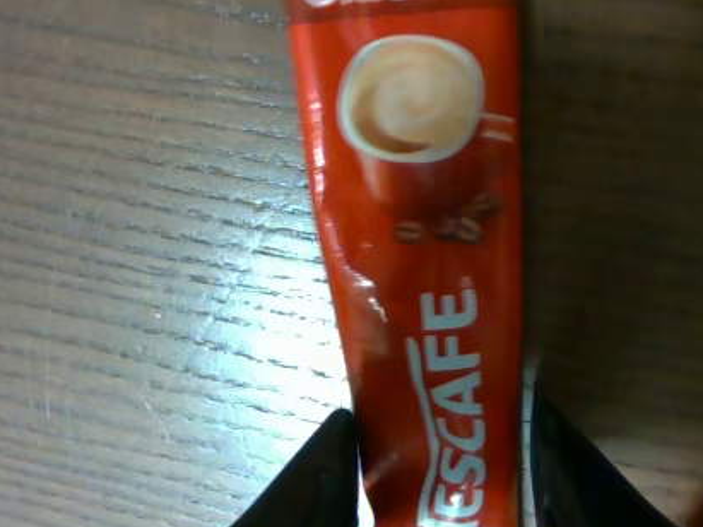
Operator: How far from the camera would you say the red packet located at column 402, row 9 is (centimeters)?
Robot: 6.7
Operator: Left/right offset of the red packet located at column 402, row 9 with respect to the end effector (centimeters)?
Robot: 0.3 left
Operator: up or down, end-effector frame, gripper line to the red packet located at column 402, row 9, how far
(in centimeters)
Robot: 7.0 up
